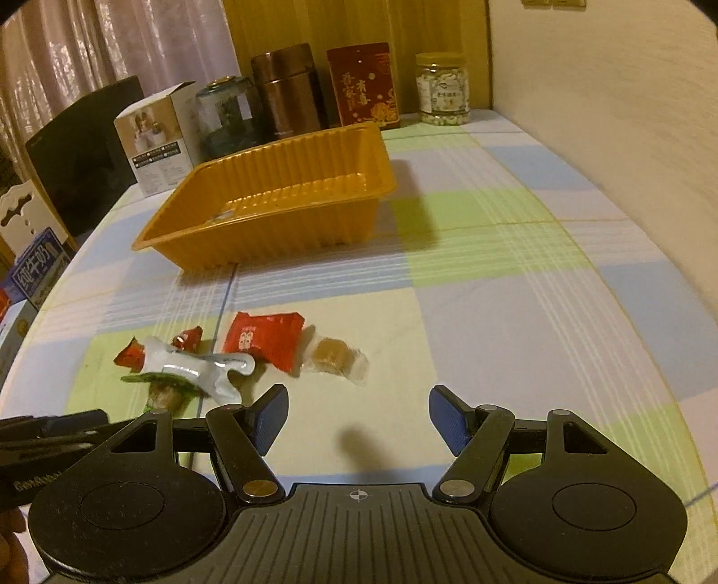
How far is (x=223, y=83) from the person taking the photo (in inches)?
17.84

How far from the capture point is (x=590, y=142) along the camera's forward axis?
0.339 metres

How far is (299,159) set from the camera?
41.8 cm

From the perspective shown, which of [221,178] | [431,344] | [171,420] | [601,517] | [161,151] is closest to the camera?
[601,517]

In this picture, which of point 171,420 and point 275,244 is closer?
point 171,420

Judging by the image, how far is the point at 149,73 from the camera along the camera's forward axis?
3.344ft

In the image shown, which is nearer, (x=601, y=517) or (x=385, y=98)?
(x=601, y=517)

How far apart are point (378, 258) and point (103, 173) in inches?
33.27

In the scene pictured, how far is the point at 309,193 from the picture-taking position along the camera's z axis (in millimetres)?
415

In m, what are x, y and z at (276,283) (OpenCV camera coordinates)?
(-0.076, -0.025, 0.304)

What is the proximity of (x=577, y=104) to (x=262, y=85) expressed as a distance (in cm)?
50.5

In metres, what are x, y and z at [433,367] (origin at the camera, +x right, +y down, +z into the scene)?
(0.049, 0.038, 0.220)

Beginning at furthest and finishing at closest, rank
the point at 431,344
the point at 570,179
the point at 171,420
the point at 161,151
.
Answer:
the point at 161,151 → the point at 570,179 → the point at 431,344 → the point at 171,420

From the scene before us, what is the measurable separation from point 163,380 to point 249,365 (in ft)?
0.252

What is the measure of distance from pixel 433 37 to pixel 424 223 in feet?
1.564

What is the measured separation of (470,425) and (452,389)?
116 millimetres

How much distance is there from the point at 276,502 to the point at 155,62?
1732 millimetres

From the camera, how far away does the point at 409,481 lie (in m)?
0.170

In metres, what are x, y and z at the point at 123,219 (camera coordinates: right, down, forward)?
(-0.444, -0.171, 0.501)

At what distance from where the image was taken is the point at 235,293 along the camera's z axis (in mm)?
305

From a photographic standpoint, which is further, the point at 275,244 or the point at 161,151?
the point at 161,151

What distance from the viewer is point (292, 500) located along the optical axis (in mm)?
54

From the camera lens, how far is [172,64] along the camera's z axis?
3.308ft
